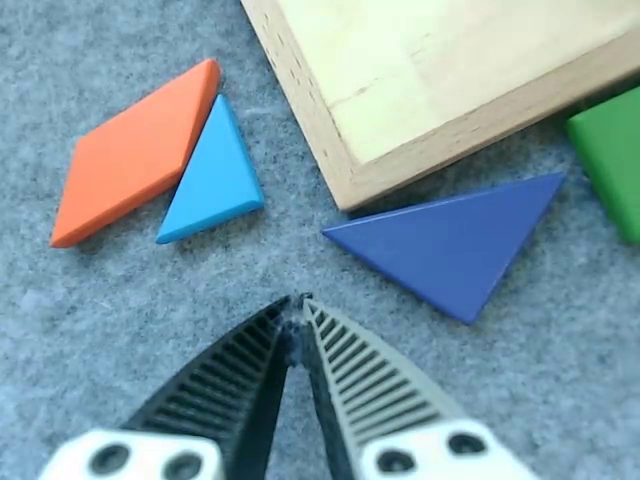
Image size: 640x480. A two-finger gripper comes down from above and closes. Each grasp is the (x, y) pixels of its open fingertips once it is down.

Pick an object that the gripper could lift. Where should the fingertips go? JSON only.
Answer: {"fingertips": [[116, 86], [181, 281]]}

